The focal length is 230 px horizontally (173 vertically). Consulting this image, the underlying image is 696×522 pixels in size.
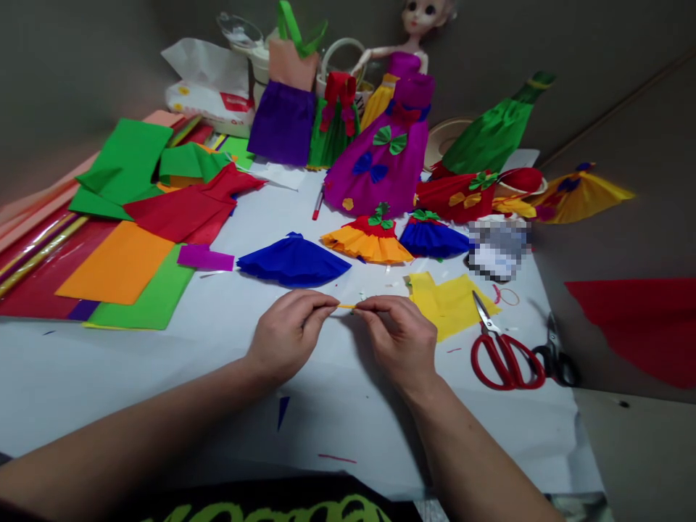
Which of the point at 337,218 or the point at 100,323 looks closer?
the point at 100,323

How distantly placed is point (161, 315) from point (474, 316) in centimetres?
42.0

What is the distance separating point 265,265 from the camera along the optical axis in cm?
26.7

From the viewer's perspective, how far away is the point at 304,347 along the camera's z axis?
219 mm

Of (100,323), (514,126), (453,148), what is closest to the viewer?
(100,323)

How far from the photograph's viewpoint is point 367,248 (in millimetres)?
354

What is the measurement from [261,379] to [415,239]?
321 millimetres

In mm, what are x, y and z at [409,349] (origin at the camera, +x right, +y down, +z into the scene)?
(58, 111, 217)

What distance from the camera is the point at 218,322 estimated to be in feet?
0.872

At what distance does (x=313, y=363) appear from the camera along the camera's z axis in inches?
10.49

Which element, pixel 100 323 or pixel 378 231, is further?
pixel 378 231

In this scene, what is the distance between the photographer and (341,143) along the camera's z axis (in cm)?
42.1

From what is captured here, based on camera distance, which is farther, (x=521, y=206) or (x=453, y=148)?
(x=521, y=206)

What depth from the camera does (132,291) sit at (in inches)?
9.82

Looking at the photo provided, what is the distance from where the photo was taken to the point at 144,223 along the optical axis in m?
0.290

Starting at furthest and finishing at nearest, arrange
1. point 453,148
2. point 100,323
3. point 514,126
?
point 453,148
point 514,126
point 100,323

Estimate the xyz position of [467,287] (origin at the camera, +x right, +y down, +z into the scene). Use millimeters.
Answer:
(192, 56, 380)

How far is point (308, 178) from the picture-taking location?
441 millimetres

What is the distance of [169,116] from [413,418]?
698mm

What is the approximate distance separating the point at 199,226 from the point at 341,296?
9.90 inches

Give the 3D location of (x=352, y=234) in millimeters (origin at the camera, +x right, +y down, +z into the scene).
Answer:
(7, -57, 361)

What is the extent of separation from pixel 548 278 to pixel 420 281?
258mm

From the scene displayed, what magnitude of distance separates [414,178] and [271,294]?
1.022 feet
